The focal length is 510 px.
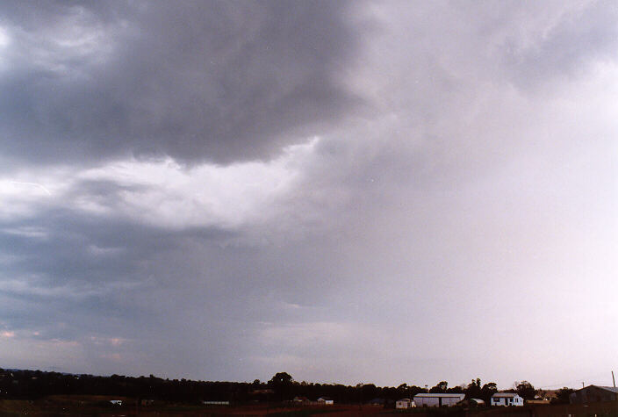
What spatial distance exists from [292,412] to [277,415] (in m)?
12.9

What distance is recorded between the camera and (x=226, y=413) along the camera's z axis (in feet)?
160

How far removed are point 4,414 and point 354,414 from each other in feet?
106

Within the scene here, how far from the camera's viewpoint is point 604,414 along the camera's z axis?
50594 millimetres

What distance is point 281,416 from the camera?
61.4 m

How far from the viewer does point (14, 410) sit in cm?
5172

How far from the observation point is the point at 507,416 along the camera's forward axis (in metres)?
44.4

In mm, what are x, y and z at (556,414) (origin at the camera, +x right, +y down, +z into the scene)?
(23357, 19430, 47906)

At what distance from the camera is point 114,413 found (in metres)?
50.2

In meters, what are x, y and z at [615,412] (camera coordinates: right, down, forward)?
(32.70, 21.71, 54.22)

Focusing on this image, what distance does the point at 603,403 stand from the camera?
60781mm

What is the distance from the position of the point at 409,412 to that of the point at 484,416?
10.4 m

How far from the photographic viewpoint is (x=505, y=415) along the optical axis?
44000 mm

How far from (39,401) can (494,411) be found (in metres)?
68.8

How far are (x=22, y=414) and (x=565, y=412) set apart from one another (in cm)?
5037

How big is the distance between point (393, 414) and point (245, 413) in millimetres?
14832

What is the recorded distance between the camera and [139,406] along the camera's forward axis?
74.3 metres

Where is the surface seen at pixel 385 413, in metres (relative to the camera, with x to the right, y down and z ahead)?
(7.14, 19.01, 47.28)
